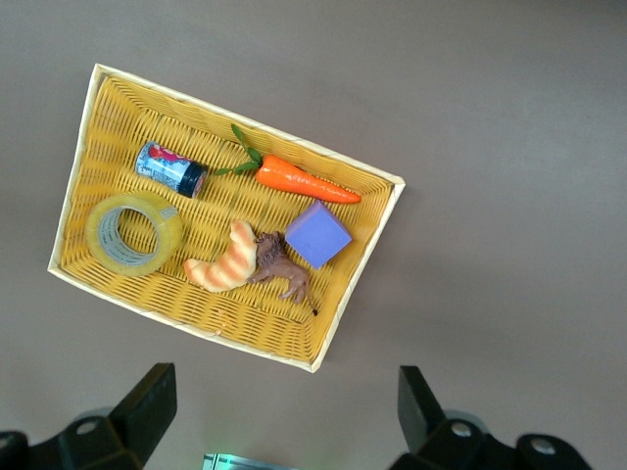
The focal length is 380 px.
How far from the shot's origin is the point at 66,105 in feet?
1.674

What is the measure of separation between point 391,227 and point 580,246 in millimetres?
283

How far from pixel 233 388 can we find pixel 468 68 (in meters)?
0.586

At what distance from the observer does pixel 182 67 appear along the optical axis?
0.499 m

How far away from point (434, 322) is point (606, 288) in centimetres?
26.5

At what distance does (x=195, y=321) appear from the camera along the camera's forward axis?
20.73 inches

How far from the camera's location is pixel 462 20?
0.485 m

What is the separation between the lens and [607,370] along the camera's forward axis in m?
0.601

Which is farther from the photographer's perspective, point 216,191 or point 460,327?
point 460,327

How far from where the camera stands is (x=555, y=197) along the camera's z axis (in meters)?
0.537

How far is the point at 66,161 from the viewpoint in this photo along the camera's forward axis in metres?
0.527

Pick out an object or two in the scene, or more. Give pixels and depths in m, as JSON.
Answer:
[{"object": "yellow basket", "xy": [245, 122], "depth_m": 0.449}]

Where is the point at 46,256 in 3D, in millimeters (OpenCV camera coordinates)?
(-401, 29, 560)

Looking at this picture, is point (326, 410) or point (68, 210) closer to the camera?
point (68, 210)

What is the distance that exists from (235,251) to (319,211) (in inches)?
5.25

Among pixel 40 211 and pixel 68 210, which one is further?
pixel 40 211

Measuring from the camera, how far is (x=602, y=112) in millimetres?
510

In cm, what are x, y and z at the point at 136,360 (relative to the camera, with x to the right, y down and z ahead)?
(-28.5, 19.8, 59.8)
